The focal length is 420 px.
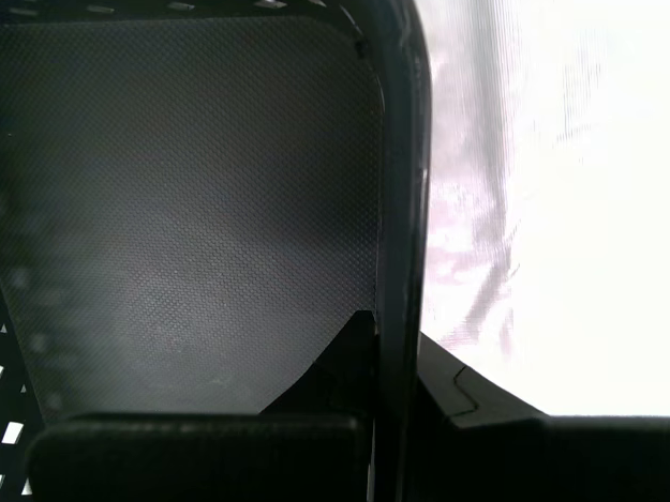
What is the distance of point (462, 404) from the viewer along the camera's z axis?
6.0 cm

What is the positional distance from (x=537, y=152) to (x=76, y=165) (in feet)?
0.59

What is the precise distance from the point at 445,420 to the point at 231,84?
0.13 meters

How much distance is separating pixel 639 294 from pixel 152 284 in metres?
0.20

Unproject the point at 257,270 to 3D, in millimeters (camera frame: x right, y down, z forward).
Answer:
(-30, 8, 162)

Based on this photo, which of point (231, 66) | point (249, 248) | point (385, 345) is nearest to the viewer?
point (385, 345)

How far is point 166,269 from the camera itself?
0.17 metres

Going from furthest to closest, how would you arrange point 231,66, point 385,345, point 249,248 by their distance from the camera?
point 249,248, point 231,66, point 385,345

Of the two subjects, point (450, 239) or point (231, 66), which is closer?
point (231, 66)

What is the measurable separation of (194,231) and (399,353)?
0.370 ft

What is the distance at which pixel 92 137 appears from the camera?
0.15 m

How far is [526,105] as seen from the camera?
16.0 cm

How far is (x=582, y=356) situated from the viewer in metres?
0.18

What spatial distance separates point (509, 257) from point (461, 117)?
6.2cm

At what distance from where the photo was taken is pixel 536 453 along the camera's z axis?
3.6cm

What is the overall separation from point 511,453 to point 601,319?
169 millimetres

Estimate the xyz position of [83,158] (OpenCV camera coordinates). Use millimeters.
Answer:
(-95, -35, 158)

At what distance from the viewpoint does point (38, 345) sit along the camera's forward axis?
7.29 inches

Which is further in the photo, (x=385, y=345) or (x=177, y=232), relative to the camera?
(x=177, y=232)

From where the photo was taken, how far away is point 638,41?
0.497 ft

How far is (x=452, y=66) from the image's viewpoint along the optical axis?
6.30 inches

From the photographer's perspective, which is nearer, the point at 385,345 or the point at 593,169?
the point at 385,345

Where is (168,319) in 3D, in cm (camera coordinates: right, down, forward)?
(-7.0, 2.9, 17.5)
